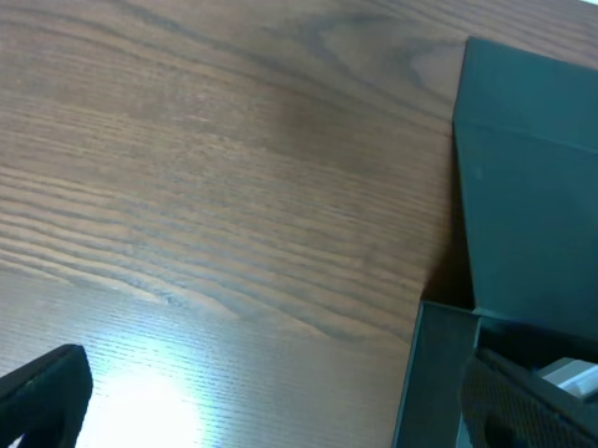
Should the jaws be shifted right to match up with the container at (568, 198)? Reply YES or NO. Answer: YES
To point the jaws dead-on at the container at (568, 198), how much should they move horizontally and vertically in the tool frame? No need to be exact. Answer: right by 25 centimeters, down by 5 centimeters
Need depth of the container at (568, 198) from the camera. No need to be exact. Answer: 33 centimeters
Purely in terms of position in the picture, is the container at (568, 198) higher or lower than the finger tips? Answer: higher
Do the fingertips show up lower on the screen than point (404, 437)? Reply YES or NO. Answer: NO
